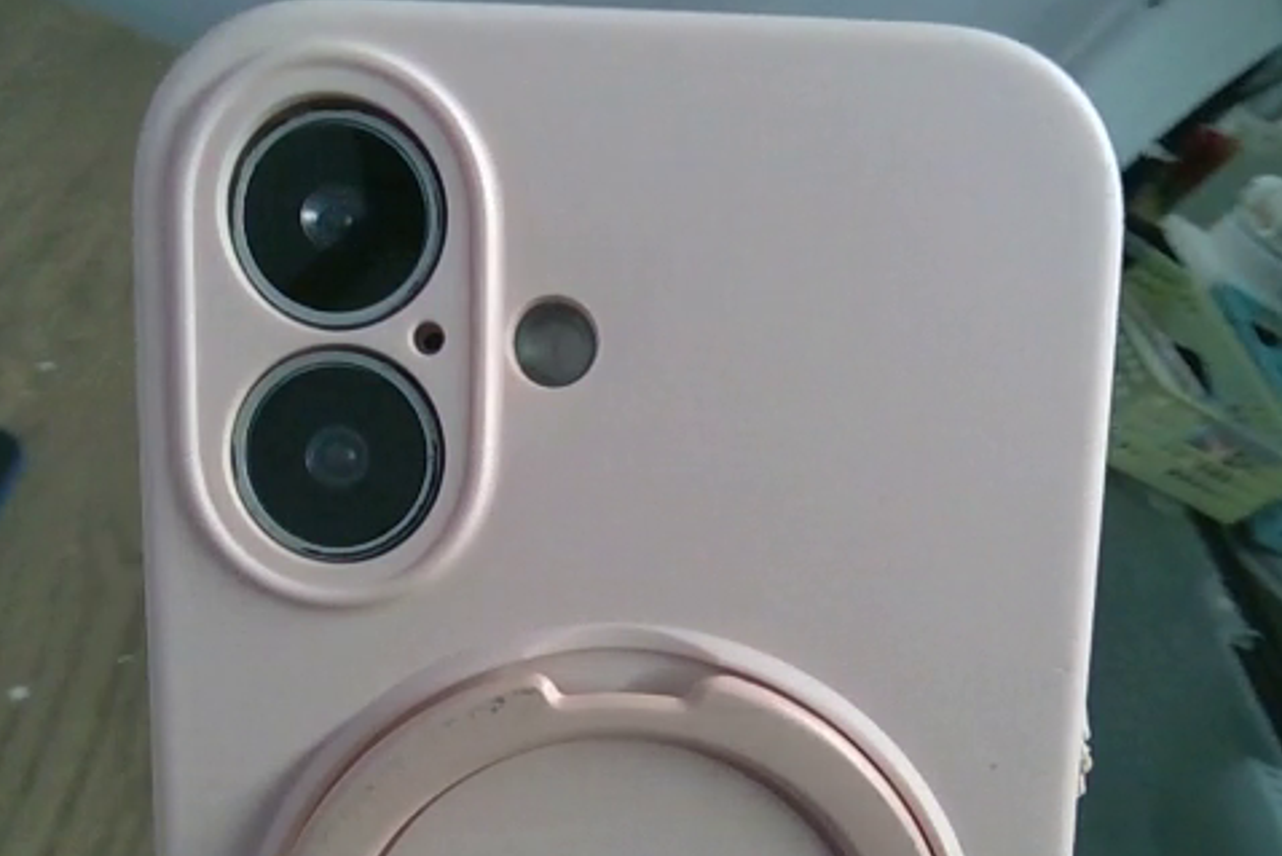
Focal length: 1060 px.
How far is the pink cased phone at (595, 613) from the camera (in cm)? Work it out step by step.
Real span: about 7.1 cm
Endpoints: (151, 613), (1090, 613)
Span in pixels = 1090 - 151 = 939 px
Depth = focal length * real span / span in pixels = 1060 * 7.1 / 939 = 8.0 cm
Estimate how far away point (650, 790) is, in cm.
7.9
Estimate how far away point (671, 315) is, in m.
0.077
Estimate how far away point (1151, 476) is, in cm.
84.7
